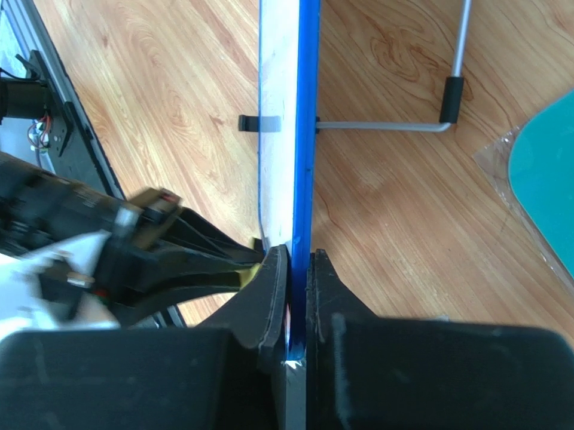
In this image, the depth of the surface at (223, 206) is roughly 38.7 centimeters.
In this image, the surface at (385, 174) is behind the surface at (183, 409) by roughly 23.7 centimeters.
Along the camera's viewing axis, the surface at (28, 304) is 16.1 centimeters out.
